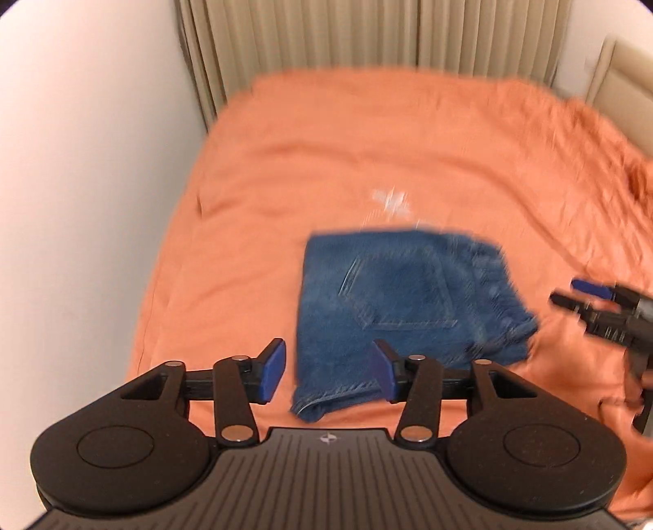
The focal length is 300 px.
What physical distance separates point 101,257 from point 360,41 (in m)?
1.62

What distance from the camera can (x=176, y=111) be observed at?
1227mm

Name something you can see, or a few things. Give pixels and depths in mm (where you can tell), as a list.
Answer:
- white wall (82, 204): 645 mm
- blue jeans (408, 298): 387 mm
- beige headboard (620, 69)
- orange bed cover (327, 155): 627 mm

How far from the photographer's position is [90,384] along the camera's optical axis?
61.1 cm

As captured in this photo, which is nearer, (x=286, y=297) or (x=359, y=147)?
(x=286, y=297)

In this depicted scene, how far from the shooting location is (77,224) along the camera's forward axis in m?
0.63

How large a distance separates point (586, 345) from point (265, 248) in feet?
1.77

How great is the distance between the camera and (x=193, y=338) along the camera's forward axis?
1.286 feet

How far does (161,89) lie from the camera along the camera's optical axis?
1053 millimetres

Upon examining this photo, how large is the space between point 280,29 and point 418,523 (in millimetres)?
1827

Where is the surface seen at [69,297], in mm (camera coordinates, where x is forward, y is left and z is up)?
(582, 688, -66)

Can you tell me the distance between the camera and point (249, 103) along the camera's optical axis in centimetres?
87.4

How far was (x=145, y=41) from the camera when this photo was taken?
0.84m

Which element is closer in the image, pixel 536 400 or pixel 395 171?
pixel 536 400

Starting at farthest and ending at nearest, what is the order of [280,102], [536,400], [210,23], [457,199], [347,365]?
[210,23] > [280,102] > [457,199] > [347,365] > [536,400]

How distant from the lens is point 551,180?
622 mm

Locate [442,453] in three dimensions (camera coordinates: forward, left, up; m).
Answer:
(0.054, -0.025, -0.039)

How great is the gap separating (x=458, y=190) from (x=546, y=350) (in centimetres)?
37.4
